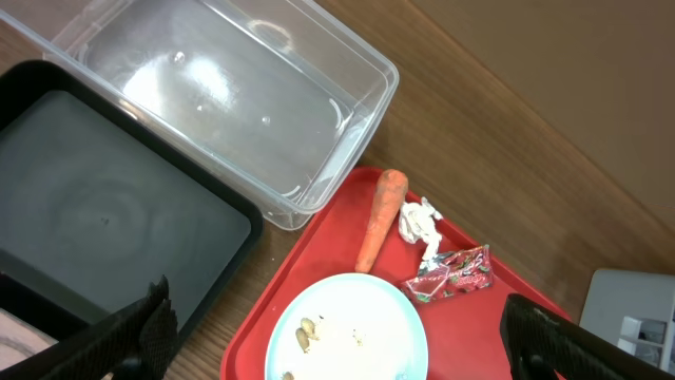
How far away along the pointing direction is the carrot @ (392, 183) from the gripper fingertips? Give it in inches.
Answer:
roughly 11.3 in
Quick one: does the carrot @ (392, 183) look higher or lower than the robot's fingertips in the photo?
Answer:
higher
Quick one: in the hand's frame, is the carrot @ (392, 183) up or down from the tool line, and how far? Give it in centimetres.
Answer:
down by 9.2 cm
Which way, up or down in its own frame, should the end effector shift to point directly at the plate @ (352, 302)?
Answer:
down
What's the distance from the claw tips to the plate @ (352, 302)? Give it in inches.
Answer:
roughly 12.0 in
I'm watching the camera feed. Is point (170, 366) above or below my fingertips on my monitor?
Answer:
below
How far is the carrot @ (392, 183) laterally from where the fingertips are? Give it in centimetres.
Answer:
right by 6.2 cm
